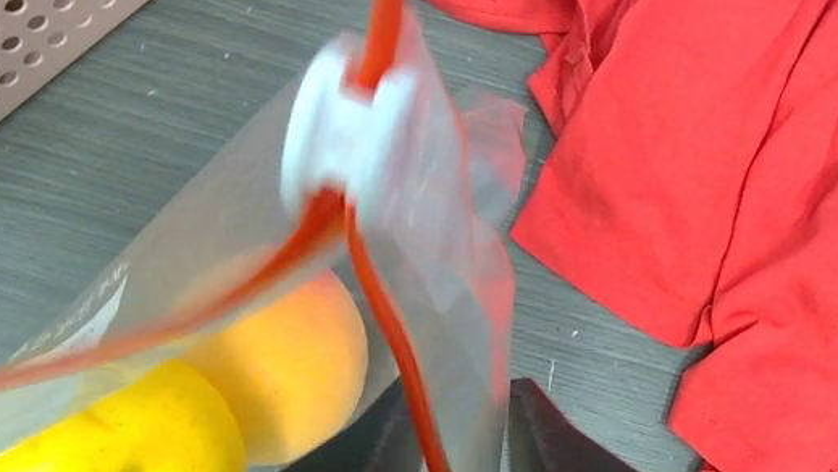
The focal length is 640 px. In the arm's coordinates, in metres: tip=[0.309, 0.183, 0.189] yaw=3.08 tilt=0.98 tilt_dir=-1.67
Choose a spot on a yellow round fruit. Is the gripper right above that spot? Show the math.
Yellow round fruit: at (163, 432)
Where the gripper would land: (453, 387)
Offset right in the picture ≈ -0.078 m
Offset up in the picture ≈ -0.011 m
Picture right, in the arm's axes = (cos(yaw), sin(yaw)) = (cos(3.08), sin(3.08)) = (-0.998, 0.062)
Picture up, in the arm's axes = (-sin(yaw), cos(yaw)) = (-0.062, -0.998)
Move = offset right × picture right + offset up × picture up = -0.078 × (-0.998, 0.062) + (-0.011) × (-0.062, -0.998) = (0.079, 0.006) m
New position = tip + move = (0.309, 0.183) + (0.079, 0.006) = (0.388, 0.189) m
Distance to move = √(0.079² + 0.006²) = 0.079 m
Lined up (within 0.02 m)? 0.079 ≥ 0.02, so no
